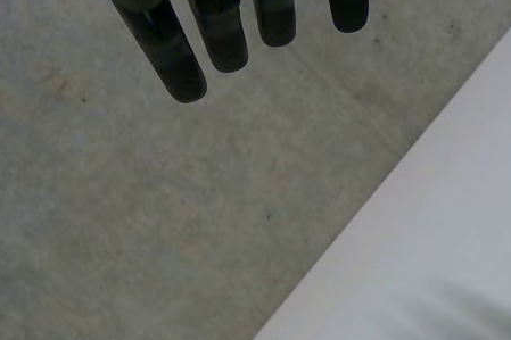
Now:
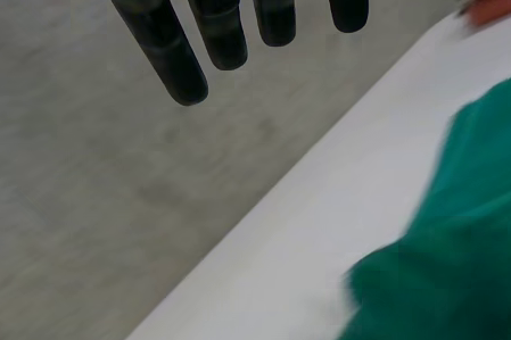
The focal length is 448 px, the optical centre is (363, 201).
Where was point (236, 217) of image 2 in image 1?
[432, 114]
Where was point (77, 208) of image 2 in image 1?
[313, 109]
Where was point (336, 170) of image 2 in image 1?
out of view
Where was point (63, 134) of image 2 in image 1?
[297, 47]
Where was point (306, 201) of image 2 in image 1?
out of view
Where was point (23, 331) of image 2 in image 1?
[285, 207]
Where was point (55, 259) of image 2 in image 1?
[301, 151]
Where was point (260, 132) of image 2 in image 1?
[449, 34]
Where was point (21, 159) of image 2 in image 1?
[271, 70]
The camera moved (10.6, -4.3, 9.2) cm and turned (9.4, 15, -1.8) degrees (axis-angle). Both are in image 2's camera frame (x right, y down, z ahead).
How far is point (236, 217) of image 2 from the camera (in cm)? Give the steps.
In image 1: (432, 114)
Lens distortion: small
With the camera's turn undone = (432, 114) rotated by (-9.4, -15, 1.8) degrees = (315, 190)
Shift in x = 315 - 236 = 79 px
Pixels from centre = 315 - 363 = -48 px
Depth = (focal length · move right - pixels from centre · move ahead) / shift = (448 · 10.6 - (-48) · 9.2) / 79 = (4748.8 - (-441.6)) / 79 = 5190.4 / 79 = 65.7 cm
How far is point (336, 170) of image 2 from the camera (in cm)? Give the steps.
In image 1: out of view, so can't triangulate
Depth ≈ 53.0 cm
